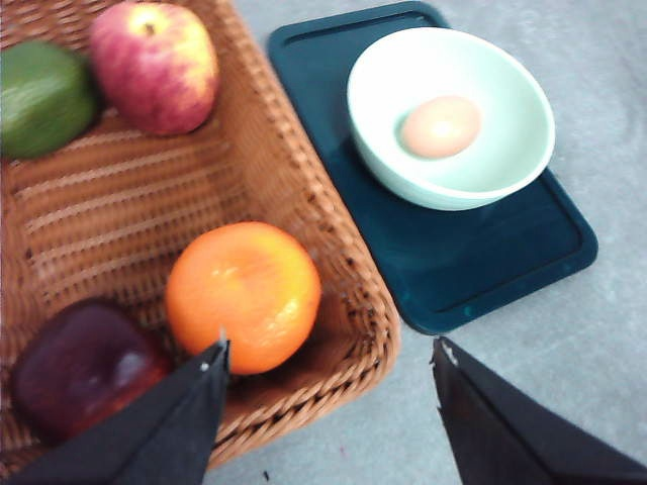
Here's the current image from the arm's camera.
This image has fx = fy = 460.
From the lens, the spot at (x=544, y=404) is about 29cm away.
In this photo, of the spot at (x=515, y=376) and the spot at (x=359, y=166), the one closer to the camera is the spot at (x=515, y=376).
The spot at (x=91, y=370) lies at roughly 19cm from the camera.
